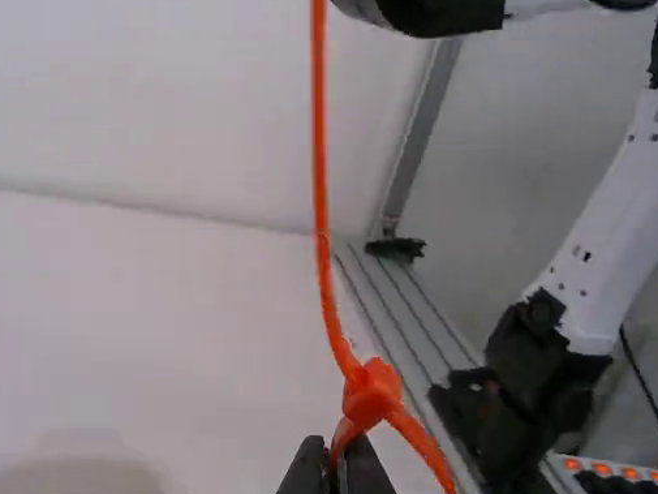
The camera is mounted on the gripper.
what's the real distance the surface at (412, 230) to the surface at (271, 130)
Reply in plain English. Roughly 33.6 cm in a straight line.
Verify: the surface at (278, 78) has smaller depth from the camera than the surface at (652, 434). Return a boolean. true
If I drew a straight line from the surface at (288, 91) to the surface at (516, 326), how long would it be? Reply in plain English. About 55.5 cm apart.
Measure the surface at (278, 78) to the surface at (652, 434), straight line. Reply in plain English. It comes to 146.2 cm.
